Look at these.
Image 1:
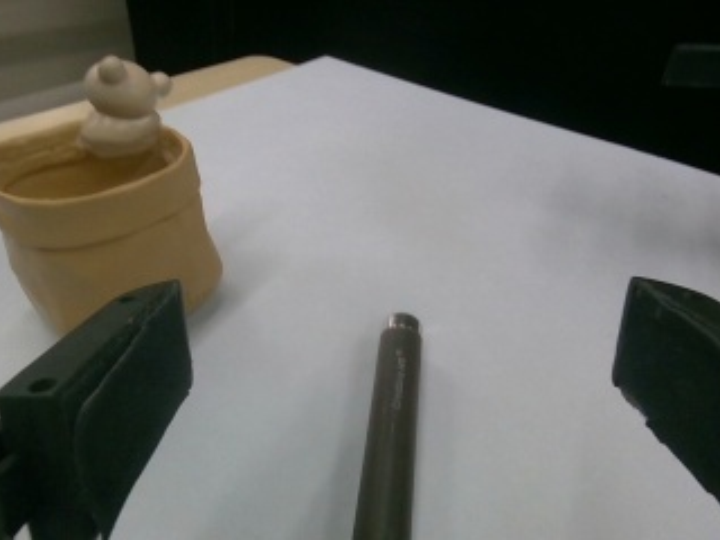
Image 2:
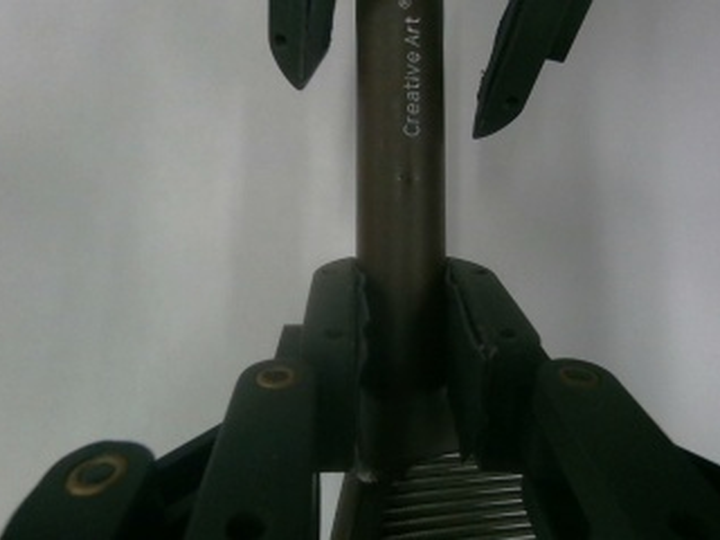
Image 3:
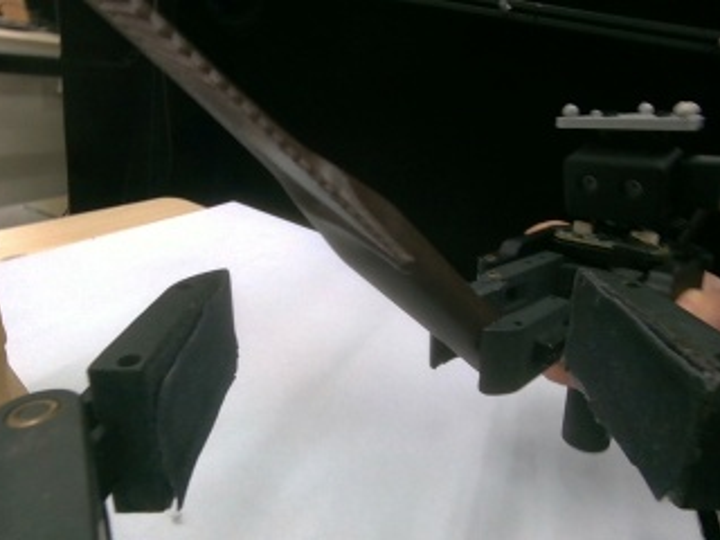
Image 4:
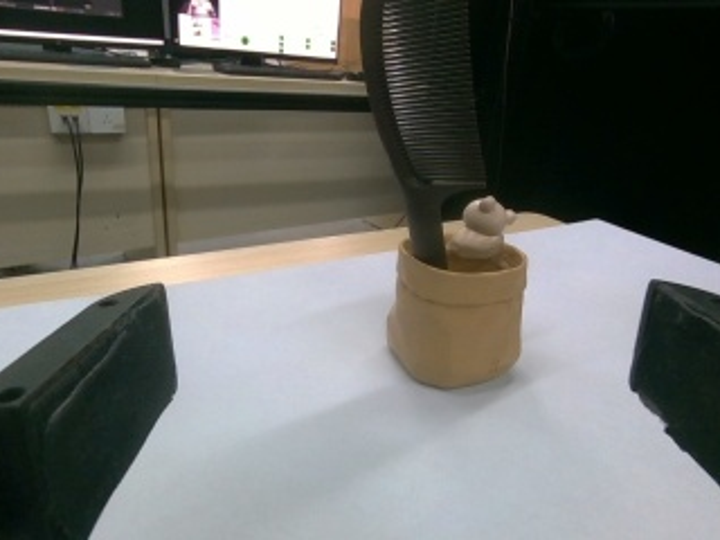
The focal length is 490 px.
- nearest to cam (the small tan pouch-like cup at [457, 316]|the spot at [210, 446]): The spot at [210, 446].
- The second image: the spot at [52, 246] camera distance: 0.15 m.
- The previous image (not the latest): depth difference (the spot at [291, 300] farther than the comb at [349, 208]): 0.30 m.
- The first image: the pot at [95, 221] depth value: 0.17 m.
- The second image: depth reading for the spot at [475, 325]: 0.07 m.
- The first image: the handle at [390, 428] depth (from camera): 0.18 m.
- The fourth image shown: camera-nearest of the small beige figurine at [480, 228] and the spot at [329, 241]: The small beige figurine at [480, 228].
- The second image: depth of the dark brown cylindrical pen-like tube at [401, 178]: 0.08 m.
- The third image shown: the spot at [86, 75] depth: 1.17 m.
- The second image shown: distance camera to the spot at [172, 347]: 0.15 m.
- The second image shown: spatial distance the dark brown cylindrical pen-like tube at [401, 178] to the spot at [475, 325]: 0.03 m.
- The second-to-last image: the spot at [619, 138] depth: 0.21 m.
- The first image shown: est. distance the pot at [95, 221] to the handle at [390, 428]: 0.13 m.
